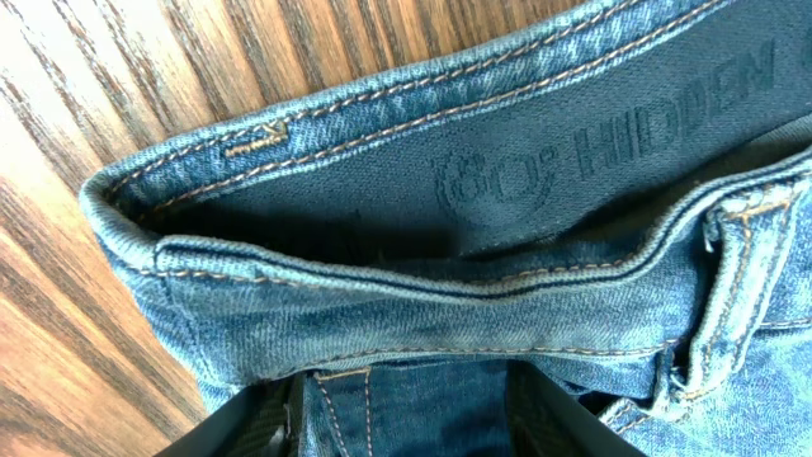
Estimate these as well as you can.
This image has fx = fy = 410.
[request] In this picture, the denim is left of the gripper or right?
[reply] right
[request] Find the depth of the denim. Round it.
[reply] about 8cm
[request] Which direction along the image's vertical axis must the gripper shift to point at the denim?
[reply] up
